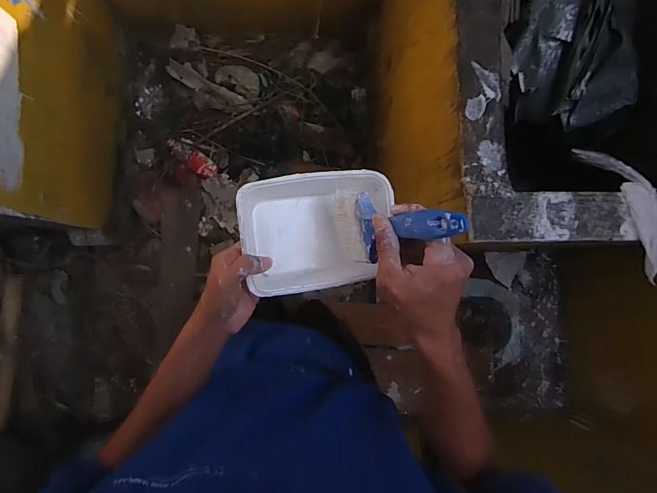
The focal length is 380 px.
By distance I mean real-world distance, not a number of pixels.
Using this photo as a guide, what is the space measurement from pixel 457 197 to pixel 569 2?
1.676 ft

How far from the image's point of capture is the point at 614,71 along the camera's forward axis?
35.90 inches

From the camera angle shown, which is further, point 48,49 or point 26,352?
point 26,352

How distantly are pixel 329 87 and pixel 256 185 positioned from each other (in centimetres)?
113.1

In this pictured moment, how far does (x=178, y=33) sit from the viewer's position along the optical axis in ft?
4.48

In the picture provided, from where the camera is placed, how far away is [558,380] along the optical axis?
1.50m

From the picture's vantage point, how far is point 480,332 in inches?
58.30

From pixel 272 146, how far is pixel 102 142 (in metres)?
0.54

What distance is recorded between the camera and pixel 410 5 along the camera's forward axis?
39.88 inches

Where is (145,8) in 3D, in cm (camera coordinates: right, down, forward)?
(-61.4, -79.9, 128.1)

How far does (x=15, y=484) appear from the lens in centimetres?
141.5

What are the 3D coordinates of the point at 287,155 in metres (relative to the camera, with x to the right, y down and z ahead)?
(-0.149, -0.334, 1.400)

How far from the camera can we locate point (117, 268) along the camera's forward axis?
136.0cm

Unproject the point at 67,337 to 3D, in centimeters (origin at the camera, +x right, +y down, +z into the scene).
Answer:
(-97.0, 33.7, 141.6)

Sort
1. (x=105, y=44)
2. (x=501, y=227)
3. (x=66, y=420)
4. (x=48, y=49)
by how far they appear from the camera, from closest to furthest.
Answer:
1. (x=501, y=227)
2. (x=48, y=49)
3. (x=105, y=44)
4. (x=66, y=420)

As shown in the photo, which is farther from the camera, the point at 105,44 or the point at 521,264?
the point at 521,264

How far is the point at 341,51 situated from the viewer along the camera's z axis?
1444 millimetres

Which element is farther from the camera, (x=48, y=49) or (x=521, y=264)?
(x=521, y=264)

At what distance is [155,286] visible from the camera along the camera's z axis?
4.587 ft

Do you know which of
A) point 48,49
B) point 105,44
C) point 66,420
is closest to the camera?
point 48,49

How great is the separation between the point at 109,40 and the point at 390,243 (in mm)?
1391

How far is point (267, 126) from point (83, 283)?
33.94 inches

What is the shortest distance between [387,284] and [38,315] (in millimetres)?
1556
